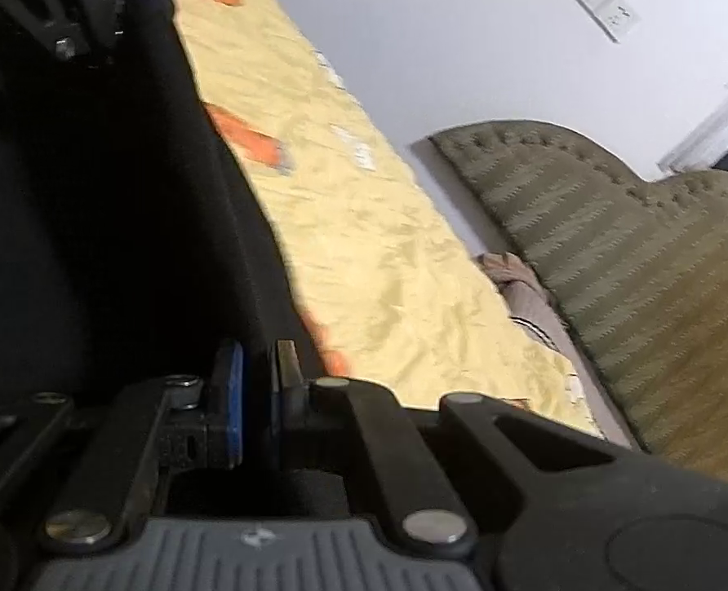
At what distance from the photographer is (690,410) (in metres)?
1.243

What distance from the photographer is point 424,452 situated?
0.254 ft

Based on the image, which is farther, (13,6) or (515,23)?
(515,23)

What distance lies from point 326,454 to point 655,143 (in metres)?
1.339

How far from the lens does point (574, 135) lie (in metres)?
1.220

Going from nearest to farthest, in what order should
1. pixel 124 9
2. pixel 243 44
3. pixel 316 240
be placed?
1. pixel 124 9
2. pixel 316 240
3. pixel 243 44

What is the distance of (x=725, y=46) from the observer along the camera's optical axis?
1.128 m

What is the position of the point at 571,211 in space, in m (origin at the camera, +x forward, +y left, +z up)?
(1.249, -0.451, 0.167)

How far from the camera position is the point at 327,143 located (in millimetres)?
543

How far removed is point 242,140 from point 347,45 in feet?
3.488

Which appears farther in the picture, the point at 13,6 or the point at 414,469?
the point at 13,6

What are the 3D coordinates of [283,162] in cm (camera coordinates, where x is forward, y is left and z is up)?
(43.7, 5.8, 9.8)

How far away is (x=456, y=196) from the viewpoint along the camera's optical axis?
1.335 metres

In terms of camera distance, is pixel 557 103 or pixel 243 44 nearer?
pixel 243 44

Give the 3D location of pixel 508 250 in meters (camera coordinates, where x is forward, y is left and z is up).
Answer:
(1.315, -0.319, 0.092)

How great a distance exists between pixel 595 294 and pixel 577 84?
0.456 m

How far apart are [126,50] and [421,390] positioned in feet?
0.949

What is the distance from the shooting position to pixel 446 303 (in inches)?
21.58

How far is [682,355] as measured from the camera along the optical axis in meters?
1.228

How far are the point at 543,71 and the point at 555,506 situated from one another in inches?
52.65

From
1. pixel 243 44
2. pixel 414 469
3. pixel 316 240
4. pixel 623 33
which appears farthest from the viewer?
pixel 623 33

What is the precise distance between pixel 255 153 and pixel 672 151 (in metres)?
1.130

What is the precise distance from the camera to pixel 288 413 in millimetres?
100
